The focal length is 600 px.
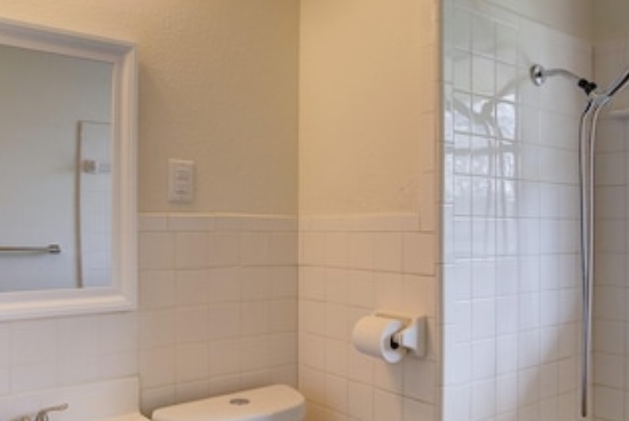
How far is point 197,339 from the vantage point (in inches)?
70.4

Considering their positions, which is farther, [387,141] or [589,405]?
[589,405]

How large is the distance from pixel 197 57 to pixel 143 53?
0.56ft

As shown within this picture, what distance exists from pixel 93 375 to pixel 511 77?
1446mm

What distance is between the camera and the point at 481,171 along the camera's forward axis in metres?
1.68

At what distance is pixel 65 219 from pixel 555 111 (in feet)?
4.93

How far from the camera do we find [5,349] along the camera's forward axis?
148 centimetres

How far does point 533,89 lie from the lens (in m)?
1.86

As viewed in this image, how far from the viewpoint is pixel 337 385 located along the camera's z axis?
6.08 ft

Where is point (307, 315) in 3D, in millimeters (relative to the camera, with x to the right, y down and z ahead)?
(-26, 346, 1983)

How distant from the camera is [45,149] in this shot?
1.57 meters

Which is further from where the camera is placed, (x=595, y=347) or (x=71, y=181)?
(x=595, y=347)

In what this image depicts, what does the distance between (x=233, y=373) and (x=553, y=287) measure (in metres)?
1.03

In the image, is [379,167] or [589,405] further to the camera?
[589,405]

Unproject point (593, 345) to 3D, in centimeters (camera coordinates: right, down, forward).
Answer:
(94, 45, 206)

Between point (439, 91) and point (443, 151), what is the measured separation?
156mm

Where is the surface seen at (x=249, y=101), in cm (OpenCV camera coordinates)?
(-21, -35, 192)

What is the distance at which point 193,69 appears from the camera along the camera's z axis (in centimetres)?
180

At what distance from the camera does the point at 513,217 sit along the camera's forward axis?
1.78 m

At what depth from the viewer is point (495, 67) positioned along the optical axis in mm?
1734

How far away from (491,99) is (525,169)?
0.83ft
